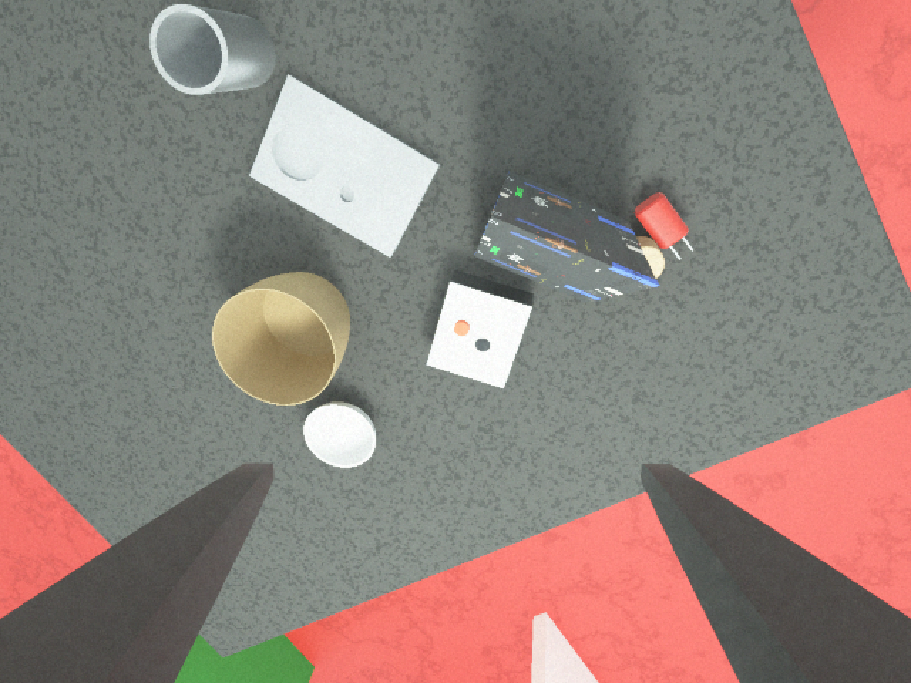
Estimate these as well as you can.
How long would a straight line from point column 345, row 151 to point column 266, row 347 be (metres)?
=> Roughly 0.224 metres.
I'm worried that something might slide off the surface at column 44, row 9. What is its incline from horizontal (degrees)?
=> Roughly 0°.
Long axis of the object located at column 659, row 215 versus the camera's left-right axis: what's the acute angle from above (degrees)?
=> Roughly 49°.
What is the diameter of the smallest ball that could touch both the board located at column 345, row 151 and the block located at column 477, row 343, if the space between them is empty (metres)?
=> Roughly 0.060 metres.
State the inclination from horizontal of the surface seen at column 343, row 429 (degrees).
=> Roughly 0°.
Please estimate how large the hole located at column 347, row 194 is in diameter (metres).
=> Roughly 0.015 metres.
